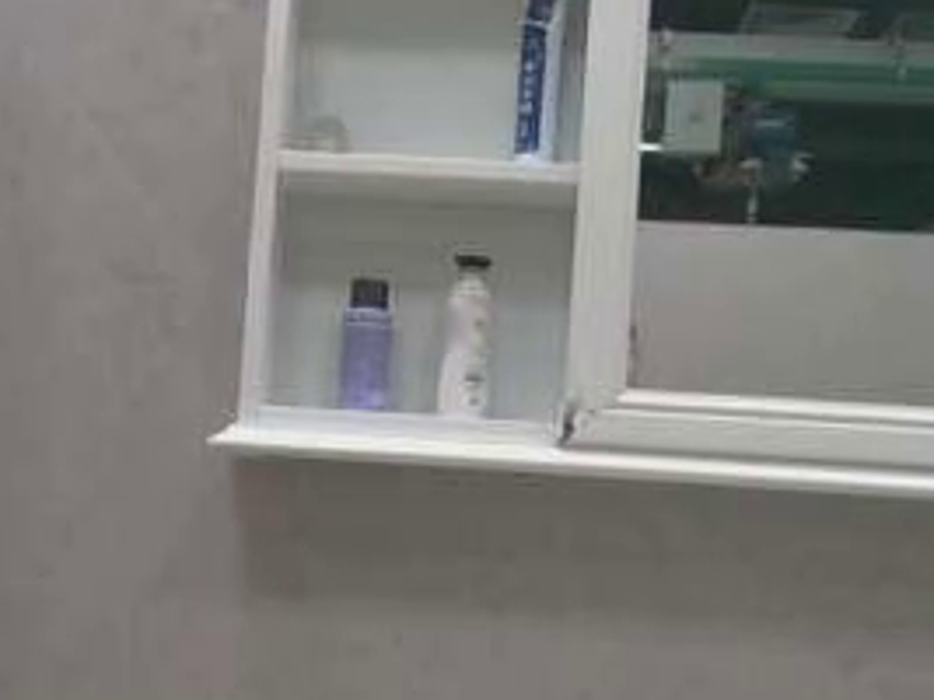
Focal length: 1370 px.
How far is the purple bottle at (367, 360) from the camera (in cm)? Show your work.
Real span ≈ 11.4 cm
Endpoints: (367, 278), (367, 407)
Apparent span = 407 − 278 = 129 px
Distance from the camera = focal length × real span / apparent span = 1370 × 11.4 / 129 = 121.1 cm
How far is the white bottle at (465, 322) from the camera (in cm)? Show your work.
Real span ≈ 14.1 cm
Endpoints: (462, 413), (469, 253)
Apparent span = √((469 − 462)² + (413 − 253)²) = 160 px
Distance from the camera = focal length × real span / apparent span = 1370 × 14.1 / 160 = 120.7 cm
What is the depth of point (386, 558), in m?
1.250
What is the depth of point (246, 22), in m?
1.274
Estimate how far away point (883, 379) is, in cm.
113.1
